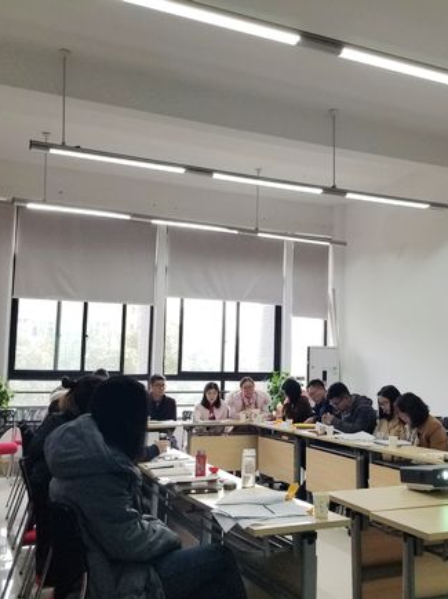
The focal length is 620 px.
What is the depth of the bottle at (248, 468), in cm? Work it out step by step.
Edges: (248, 448), (248, 488)
Actual span ~ 21.3 cm
Span in pixels = 488 - 448 = 40 px
Depth = focal length * actual span / span in pixels = 620 * 21.3 / 40 = 330.1 cm
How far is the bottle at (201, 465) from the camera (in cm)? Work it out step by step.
Edges: (200, 450), (200, 477)
Actual span ~ 15.1 cm
Span in pixels = 477 - 450 = 27 px
Depth = focal length * actual span / span in pixels = 620 * 15.1 / 27 = 346.7 cm
